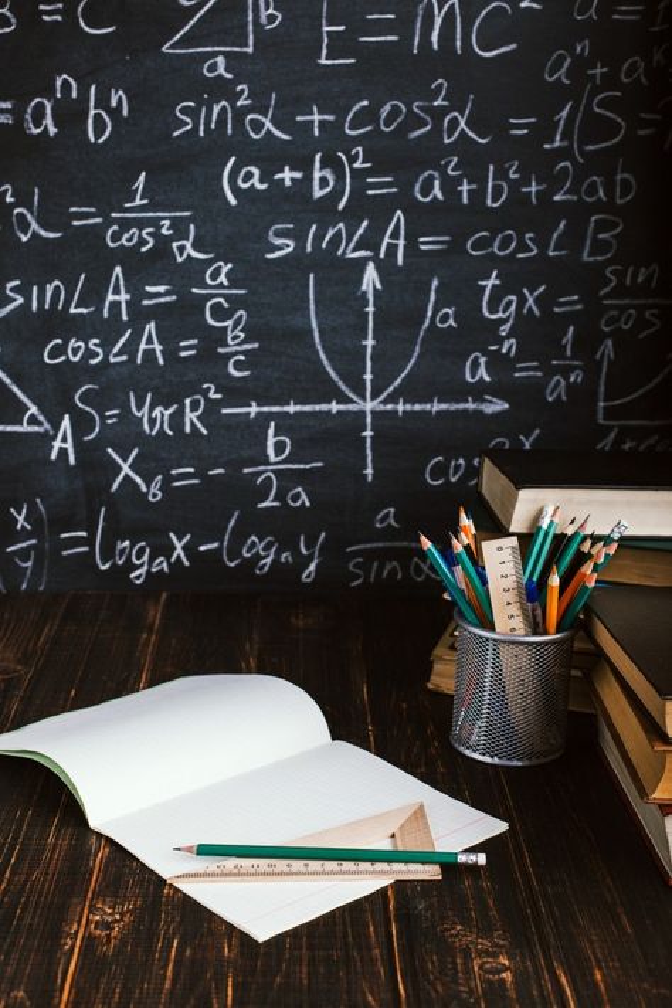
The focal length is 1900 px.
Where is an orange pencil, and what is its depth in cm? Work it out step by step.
Position in the image: (552, 600)
Endpoints: (550, 633), (553, 564)
Span in the image = √((553 - 550)² + (633 - 564)²) = 69 px
True span ≈ 4.7 cm
Depth = focal length × true span / span in the image = 1900 × 4.7 / 69 = 129.4 cm
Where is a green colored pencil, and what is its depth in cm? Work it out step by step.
Position in the image: (332, 852)
Endpoints: (173, 849), (482, 858)
Span in the image = √((482 - 173)² + (858 - 849)²) = 309 px
True span ≈ 19.1 cm
Depth = focal length × true span / span in the image = 1900 × 19.1 / 309 = 117.4 cm
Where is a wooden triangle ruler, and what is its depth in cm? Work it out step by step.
Position in the image: (340, 837)
Endpoints: (168, 879), (431, 837)
Span in the image = √((431 - 168)² + (879 - 837)²) = 266 px
True span ≈ 16.9 cm
Depth = focal length × true span / span in the image = 1900 × 16.9 / 266 = 120.7 cm
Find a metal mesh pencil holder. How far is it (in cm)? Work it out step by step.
Position in the image: (511, 695)
Endpoints: (509, 634), (512, 766)
Span in the image = √((512 - 509)² + (766 - 634)²) = 132 px
True span ≈ 9.2 cm
Depth = focal length × true span / span in the image = 1900 × 9.2 / 132 = 132.4 cm
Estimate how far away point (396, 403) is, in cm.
174.6
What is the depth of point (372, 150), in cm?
168.5
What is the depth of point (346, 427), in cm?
175.3
